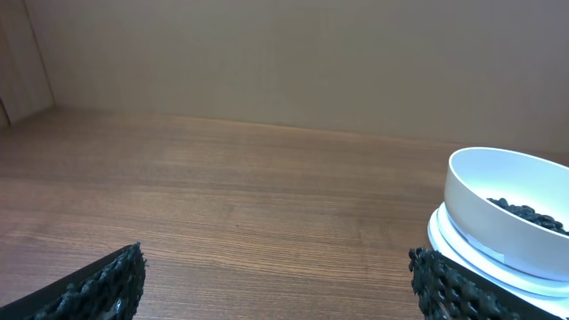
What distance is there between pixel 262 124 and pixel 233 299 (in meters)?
0.41

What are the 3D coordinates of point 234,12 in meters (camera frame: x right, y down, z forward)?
(-0.091, -0.269, 0.524)

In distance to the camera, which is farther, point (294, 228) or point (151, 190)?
point (151, 190)

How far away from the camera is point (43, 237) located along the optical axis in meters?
0.30

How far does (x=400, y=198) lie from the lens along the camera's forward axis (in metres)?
0.42

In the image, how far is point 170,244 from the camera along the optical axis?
312mm

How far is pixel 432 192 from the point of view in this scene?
1.465 feet

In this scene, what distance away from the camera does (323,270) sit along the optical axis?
0.985ft

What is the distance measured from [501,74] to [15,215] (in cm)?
79.2

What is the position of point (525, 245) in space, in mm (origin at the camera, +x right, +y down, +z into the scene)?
(203, 72, 239)

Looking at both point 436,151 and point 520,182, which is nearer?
point 520,182

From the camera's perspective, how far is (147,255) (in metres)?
0.30

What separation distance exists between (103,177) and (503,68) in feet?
2.34

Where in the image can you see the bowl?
(511,206)

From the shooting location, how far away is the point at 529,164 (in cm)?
34.5

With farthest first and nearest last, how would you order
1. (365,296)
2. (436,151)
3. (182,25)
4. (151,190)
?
(436,151) > (182,25) > (151,190) > (365,296)

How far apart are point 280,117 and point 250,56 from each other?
136mm

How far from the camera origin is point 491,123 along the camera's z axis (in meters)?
0.60
